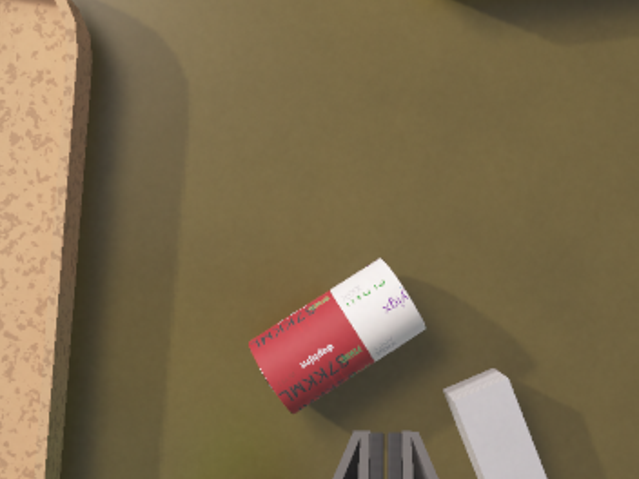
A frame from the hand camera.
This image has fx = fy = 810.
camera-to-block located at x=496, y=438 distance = 31.3 centimeters
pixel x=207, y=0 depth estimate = 32.3 centimeters
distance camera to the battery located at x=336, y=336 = 29.7 centimeters
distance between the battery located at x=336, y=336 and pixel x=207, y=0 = 14.1 centimeters
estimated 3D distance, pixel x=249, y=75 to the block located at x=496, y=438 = 17.4 centimeters
